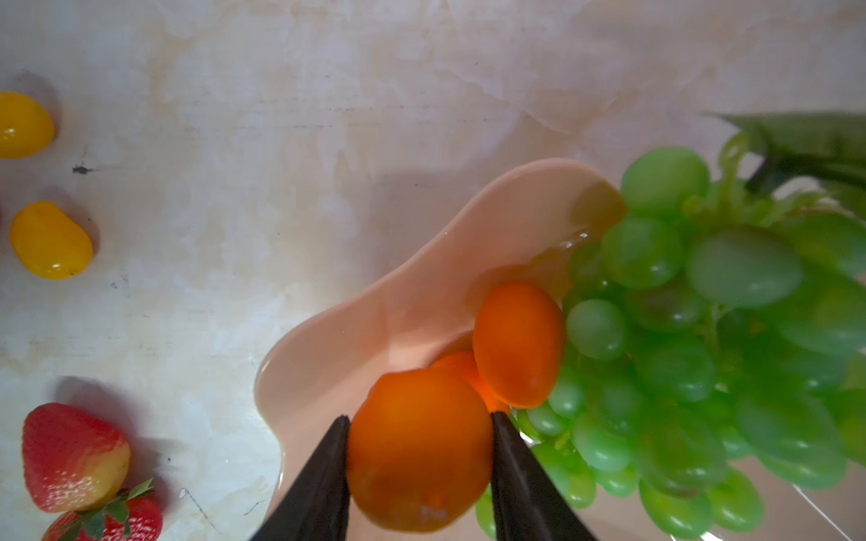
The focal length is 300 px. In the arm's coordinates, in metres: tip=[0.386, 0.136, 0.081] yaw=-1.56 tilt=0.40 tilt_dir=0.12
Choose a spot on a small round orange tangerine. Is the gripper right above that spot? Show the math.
Small round orange tangerine: at (419, 449)
Going straight down, the gripper lands at: (424, 434)
Error right in the image ~ 0.000 m
Error up in the image ~ 0.009 m (measured parallel to the ground, though from here the point appears below the landing spot)
Image right, in the arm's axes = (cos(yaw), sin(yaw)) = (cos(-1.56), sin(-1.56)) = (0.011, -1.000)
Image up, in the arm's axes = (-sin(yaw), cos(yaw)) = (1.000, 0.011)
Move = error right * image right + error up * image up = 0.000 * (0.011, -1.000) + 0.009 * (1.000, 0.011) = (0.009, 0.000) m
New position = tip + move = (0.386, 0.136) + (0.009, 0.000) = (0.395, 0.136) m
Distance to move = sqrt(0.009**2 + 0.000**2) = 0.009 m
Lined up (within 0.02 m)? 0.009 < 0.02, so yes
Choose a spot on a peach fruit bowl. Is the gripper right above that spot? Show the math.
Peach fruit bowl: at (323, 386)
Going straight down, the gripper lands at: (424, 434)
Error right in the image ~ -0.042 m
Error up in the image ~ 0.002 m
Image right, in the arm's axes = (cos(yaw), sin(yaw)) = (cos(-1.56), sin(-1.56)) = (0.011, -1.000)
Image up, in the arm's axes = (-sin(yaw), cos(yaw)) = (1.000, 0.011)
Move = error right * image right + error up * image up = -0.042 * (0.011, -1.000) + 0.002 * (1.000, 0.011) = (0.002, 0.042) m
New position = tip + move = (0.386, 0.136) + (0.002, 0.042) = (0.388, 0.178) m
Distance to move = sqrt(0.002**2 + 0.042**2) = 0.042 m
Lined up (within 0.02 m)? 0.042 >= 0.02, so no
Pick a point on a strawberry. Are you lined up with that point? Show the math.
Strawberry: at (73, 447)
Going straight down, the gripper lands at: (424, 434)
Error right in the image ~ -0.184 m
Error up in the image ~ -0.044 m
Image right, in the arm's axes = (cos(yaw), sin(yaw)) = (cos(-1.56), sin(-1.56)) = (0.011, -1.000)
Image up, in the arm's axes = (-sin(yaw), cos(yaw)) = (1.000, 0.011)
Move = error right * image right + error up * image up = -0.184 * (0.011, -1.000) + (-0.044) * (1.000, 0.011) = (-0.046, 0.184) m
New position = tip + move = (0.386, 0.136) + (-0.046, 0.184) = (0.340, 0.320) m
Distance to move = sqrt((-0.046)**2 + 0.184**2) = 0.190 m
Lined up (within 0.02 m)? 0.190 >= 0.02, so no
